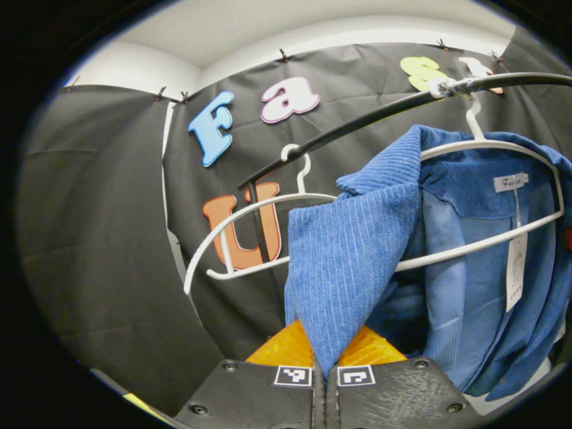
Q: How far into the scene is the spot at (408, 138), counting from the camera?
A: 0.119m
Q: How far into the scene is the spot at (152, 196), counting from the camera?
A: 0.684m
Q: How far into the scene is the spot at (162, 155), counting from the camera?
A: 0.774m
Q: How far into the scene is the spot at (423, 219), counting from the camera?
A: 0.140m
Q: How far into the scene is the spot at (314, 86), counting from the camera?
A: 0.619m
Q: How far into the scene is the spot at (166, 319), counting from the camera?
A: 0.566m
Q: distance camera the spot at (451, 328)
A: 0.103m
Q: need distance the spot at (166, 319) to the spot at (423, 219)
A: 0.821m
